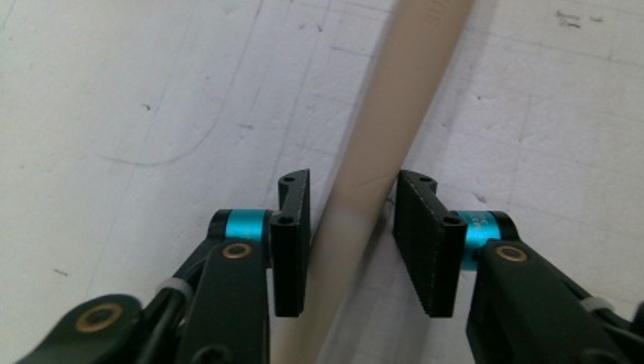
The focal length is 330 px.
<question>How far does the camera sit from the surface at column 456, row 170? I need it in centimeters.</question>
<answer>10.7 centimeters</answer>
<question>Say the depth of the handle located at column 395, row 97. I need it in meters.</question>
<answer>0.087 meters</answer>
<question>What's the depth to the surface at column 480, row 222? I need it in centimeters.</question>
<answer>7.3 centimeters</answer>
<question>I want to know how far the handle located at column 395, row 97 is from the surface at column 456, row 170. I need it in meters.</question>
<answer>0.037 meters</answer>
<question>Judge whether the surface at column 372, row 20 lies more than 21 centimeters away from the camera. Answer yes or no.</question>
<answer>No</answer>
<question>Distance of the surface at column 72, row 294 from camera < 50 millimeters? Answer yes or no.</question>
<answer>No</answer>
